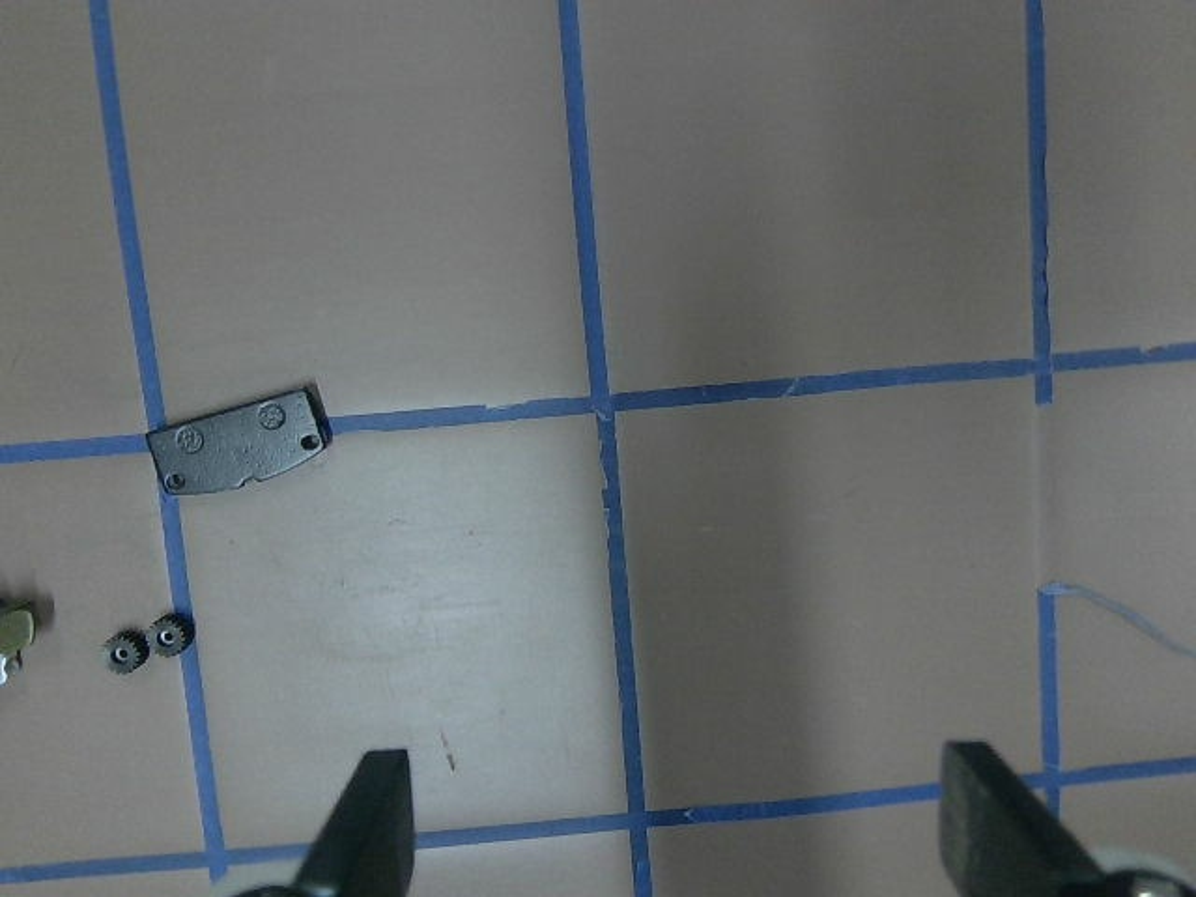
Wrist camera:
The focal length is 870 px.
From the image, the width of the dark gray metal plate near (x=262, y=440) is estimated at 3.7 cm.
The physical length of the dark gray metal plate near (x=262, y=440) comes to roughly 9.2 cm.
